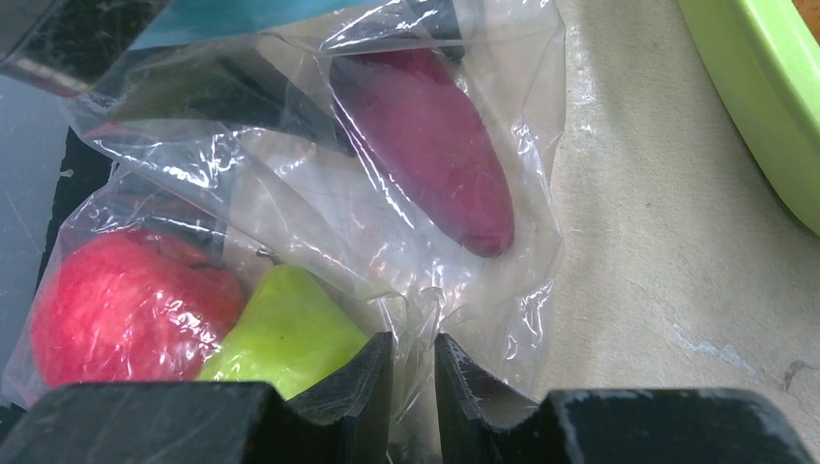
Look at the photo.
**Align with the green pear seen at (294, 338): left or right?**
left

**How much reach is still needed along the approach axis to get level with the red apple seen at (137, 306)?**
approximately 2cm

**Identify whether the red apple seen at (137, 306) is left or right of the gripper in the image.**
left

**hand lined up w/ the light teal zip strip seen at (194, 19) to within 5cm? True or false?**
false

